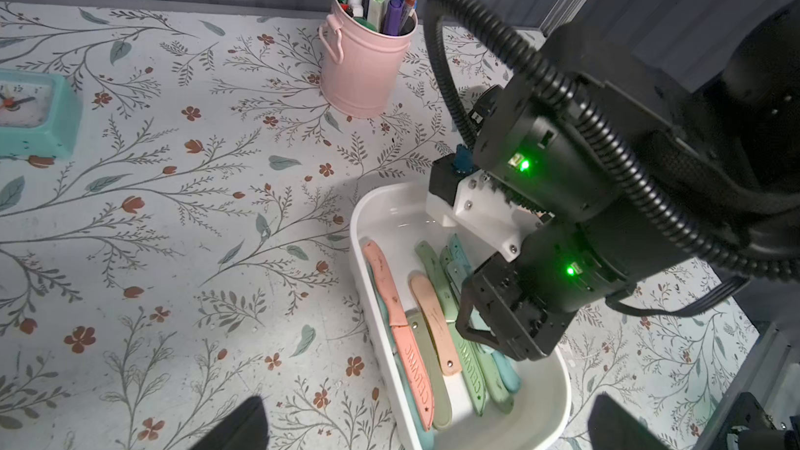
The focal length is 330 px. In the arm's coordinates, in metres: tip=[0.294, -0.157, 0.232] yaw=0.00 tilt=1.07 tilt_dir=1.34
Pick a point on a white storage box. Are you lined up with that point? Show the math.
White storage box: pixel (487, 446)
Spot straight below the gripper: (322, 431)
Error right in the picture: about 0.139 m
Error up in the picture: about -0.010 m
Picture right, in the arm's axes = (cos(yaw), sin(yaw)) = (cos(0.00), sin(0.00)) = (1.000, 0.000)
Picture up, in the arm's axes = (-sin(yaw), cos(yaw)) = (0.000, 1.000)
Move = error right * picture right + error up * picture up = 0.139 * (1.000, 0.000) + (-0.010) * (0.000, 1.000) = (0.139, -0.010) m
Target = tip + move = (0.294, -0.157) + (0.139, -0.010) = (0.433, -0.167) m
Length of the move = sqrt(0.139^2 + (-0.010)^2) = 0.139 m
Lined up (within 0.02 m)? 0.139 >= 0.02, so no
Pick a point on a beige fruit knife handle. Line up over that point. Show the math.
Beige fruit knife handle: pixel (422, 289)
Spot straight below the gripper: (322, 431)
Error right in the picture: about 0.081 m
Error up in the picture: about 0.122 m
Picture right, in the arm's axes = (cos(yaw), sin(yaw)) = (cos(0.00), sin(0.00)) = (1.000, 0.000)
Picture up, in the arm's axes = (-sin(yaw), cos(yaw)) = (0.000, 1.000)
Move = error right * picture right + error up * picture up = 0.081 * (1.000, 0.000) + 0.122 * (0.000, 1.000) = (0.081, 0.122) m
Target = tip + move = (0.294, -0.157) + (0.081, 0.122) = (0.375, -0.035) m
Length of the move = sqrt(0.081^2 + 0.122^2) = 0.146 m
Lined up to begin with (within 0.02 m)? 0.146 >= 0.02, so no
